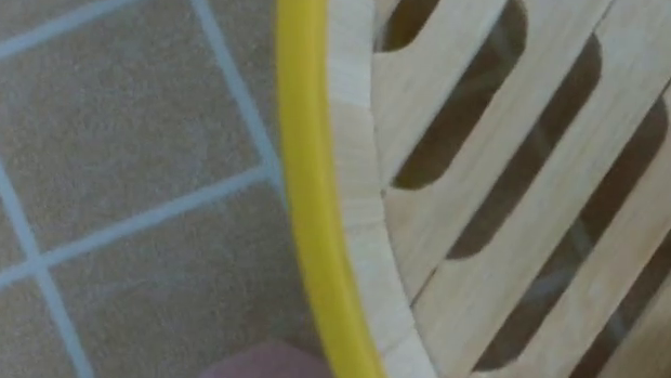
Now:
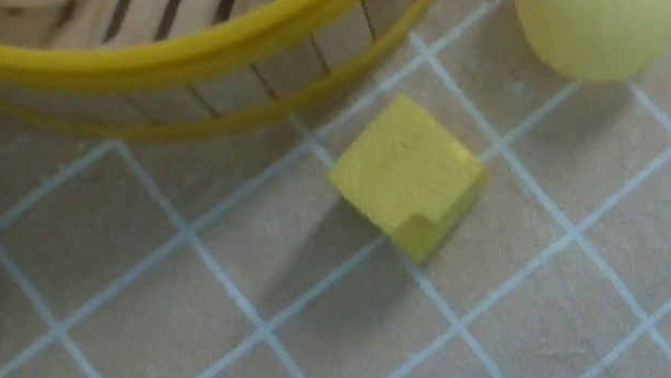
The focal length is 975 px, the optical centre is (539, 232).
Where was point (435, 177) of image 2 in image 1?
out of view
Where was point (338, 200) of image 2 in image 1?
out of view
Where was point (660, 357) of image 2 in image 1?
out of view
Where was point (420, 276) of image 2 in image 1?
out of view
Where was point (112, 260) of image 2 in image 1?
out of view
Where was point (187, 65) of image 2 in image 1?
out of view
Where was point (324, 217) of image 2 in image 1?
out of view
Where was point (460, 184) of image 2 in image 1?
out of view
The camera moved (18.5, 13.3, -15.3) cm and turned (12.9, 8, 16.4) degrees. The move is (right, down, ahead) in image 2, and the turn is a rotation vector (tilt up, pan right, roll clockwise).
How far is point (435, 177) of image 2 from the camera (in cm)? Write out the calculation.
Match in image 1: out of view, so can't triangulate
Depth by eye: about 29.3 cm
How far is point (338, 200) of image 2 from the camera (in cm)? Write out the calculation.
Match in image 1: out of view, so can't triangulate
Depth by eye: about 32.7 cm
